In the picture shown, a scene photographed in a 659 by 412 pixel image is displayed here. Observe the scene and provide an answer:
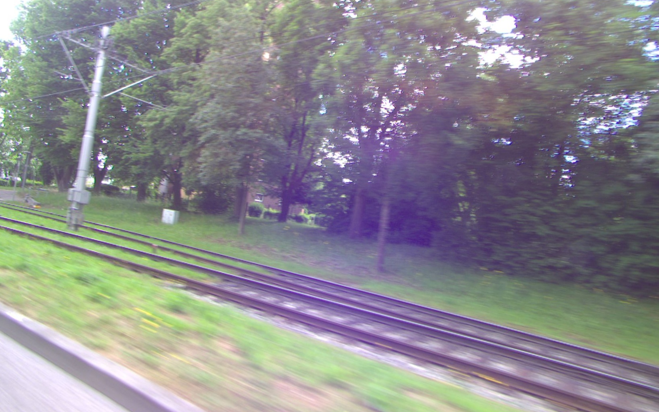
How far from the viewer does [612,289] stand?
517 inches

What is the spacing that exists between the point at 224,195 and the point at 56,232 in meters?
17.9

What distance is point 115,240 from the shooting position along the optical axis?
14569mm

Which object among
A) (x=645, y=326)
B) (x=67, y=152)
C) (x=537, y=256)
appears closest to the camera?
(x=645, y=326)

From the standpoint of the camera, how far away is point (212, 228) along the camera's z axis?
22098 mm

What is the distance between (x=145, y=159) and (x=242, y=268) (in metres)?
17.0

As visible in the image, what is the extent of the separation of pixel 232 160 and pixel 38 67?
23.6 m

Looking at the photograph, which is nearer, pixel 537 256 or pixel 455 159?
pixel 455 159

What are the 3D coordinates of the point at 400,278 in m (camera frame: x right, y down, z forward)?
(2.54, 2.48, 13.86)

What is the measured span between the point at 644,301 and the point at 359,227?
40.7 ft

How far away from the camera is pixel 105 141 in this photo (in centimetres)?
2852

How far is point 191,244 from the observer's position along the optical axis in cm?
1748

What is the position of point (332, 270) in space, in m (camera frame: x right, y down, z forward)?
(0.13, 2.30, 14.63)

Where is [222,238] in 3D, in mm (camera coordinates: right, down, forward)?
(-5276, 1561, 19810)

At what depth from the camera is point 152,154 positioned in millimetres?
25562

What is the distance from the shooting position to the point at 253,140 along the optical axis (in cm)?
1736

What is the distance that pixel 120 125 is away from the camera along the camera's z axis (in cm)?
2882

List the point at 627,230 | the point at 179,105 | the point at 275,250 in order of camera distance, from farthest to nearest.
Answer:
the point at 179,105 → the point at 275,250 → the point at 627,230

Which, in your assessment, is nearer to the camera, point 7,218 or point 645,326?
point 645,326

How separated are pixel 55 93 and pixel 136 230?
18558 mm

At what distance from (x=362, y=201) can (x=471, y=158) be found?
7533 mm

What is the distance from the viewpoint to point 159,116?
24.0 m

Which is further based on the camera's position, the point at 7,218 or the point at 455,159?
the point at 7,218
